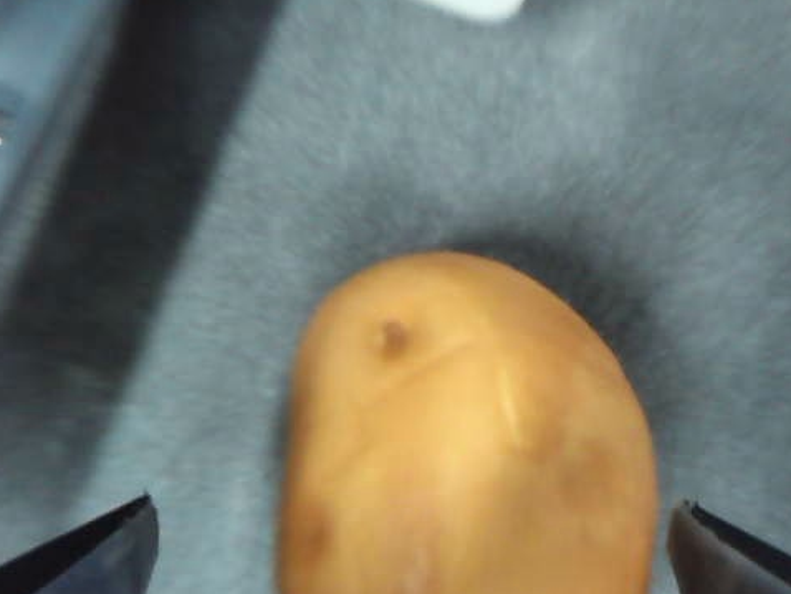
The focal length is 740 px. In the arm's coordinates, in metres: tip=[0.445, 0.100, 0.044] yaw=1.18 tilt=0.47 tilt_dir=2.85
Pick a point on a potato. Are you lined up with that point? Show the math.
Potato: pixel (470, 495)
Spot straight below the gripper: (426, 517)
Gap right in the image: about 0.007 m
Gap up in the image: about 0.006 m
Image right, in the arm's axes = (cos(yaw), sin(yaw)) = (cos(1.18), sin(1.18)) = (0.381, 0.925)
Image up, in the arm's axes = (-sin(yaw), cos(yaw)) = (-0.925, 0.381)
Move = gap right * image right + gap up * image up = 0.007 * (0.381, 0.925) + 0.006 * (-0.925, 0.381) = (-0.003, 0.009) m
New position = tip + move = (0.445, 0.100) + (-0.003, 0.009) = (0.442, 0.109) m
Distance to move = sqrt((-0.003)^2 + 0.009^2) = 0.009 m
Lined up (within 0.02 m)? 0.009 < 0.02, so yes
